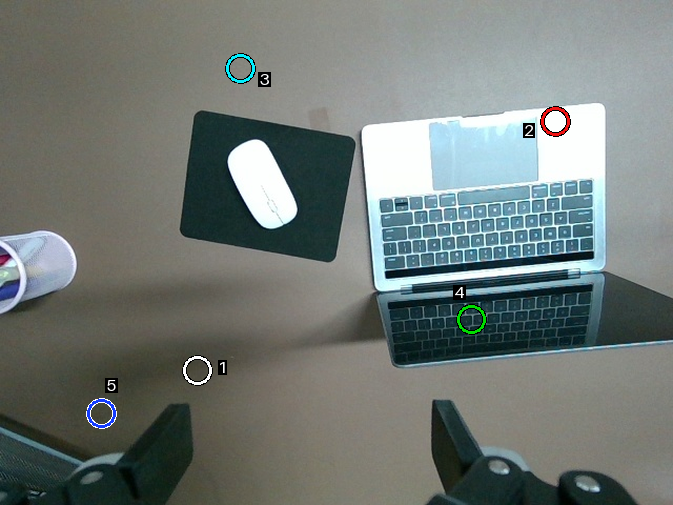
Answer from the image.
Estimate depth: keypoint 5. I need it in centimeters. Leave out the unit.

56.8

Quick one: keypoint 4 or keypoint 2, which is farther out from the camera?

keypoint 2

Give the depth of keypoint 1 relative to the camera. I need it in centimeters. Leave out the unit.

55.8

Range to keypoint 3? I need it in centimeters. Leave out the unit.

50.2

